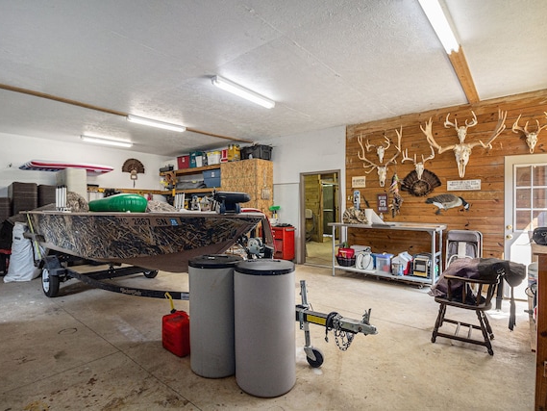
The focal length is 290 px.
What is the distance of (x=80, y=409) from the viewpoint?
6.06 ft

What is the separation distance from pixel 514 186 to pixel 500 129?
884 millimetres

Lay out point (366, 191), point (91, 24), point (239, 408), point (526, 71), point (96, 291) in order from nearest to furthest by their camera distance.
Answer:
point (239, 408), point (91, 24), point (526, 71), point (96, 291), point (366, 191)

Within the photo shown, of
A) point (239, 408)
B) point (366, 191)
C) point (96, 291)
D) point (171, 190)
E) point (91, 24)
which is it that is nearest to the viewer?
point (239, 408)

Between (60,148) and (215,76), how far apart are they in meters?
5.75

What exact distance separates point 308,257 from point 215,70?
5.13m

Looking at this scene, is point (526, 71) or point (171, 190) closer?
point (526, 71)

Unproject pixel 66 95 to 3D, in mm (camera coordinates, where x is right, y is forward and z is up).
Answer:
(-3077, 4148, 1631)

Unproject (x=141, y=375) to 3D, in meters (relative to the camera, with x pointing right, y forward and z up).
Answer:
(-1.05, 2.24, -1.36)

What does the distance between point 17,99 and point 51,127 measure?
67.7 inches

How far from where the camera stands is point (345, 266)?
17.8ft

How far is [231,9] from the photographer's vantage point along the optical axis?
2.35 metres

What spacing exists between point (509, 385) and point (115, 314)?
397 centimetres

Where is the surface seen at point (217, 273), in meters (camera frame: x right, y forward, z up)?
(-0.42, 2.15, -0.52)

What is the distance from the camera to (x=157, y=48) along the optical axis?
116 inches

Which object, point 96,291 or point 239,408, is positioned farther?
point 96,291

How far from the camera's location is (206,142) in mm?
7551

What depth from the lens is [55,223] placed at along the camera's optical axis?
3.92 meters

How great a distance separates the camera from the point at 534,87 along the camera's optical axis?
13.5 feet

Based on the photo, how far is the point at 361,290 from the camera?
15.1 feet

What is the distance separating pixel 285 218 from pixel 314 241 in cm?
379

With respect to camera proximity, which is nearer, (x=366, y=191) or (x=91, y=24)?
(x=91, y=24)

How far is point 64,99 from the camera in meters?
4.28
